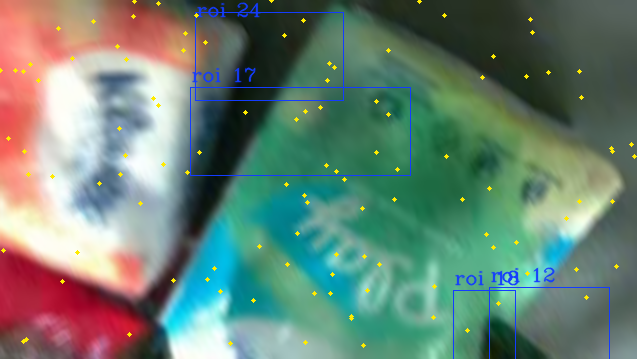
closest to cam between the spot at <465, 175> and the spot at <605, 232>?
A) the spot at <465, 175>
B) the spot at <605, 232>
A) the spot at <465, 175>

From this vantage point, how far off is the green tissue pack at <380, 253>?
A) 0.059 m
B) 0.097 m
B) 0.097 m

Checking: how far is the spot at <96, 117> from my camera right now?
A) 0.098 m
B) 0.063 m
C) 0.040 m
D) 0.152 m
A) 0.098 m

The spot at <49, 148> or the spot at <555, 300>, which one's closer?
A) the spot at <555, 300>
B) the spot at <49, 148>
B) the spot at <49, 148>

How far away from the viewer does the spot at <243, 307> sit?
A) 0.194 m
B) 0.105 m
B) 0.105 m

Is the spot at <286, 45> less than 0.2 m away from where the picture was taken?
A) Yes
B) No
A) Yes

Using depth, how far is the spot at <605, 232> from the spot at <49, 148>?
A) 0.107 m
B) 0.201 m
A) 0.107 m

